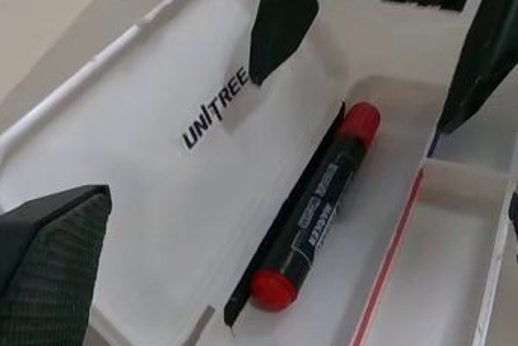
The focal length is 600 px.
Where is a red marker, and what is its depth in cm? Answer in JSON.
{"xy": [277, 281], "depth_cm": 22.3}
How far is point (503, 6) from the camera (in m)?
0.198
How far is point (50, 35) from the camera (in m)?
0.421
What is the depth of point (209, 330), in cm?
22.0
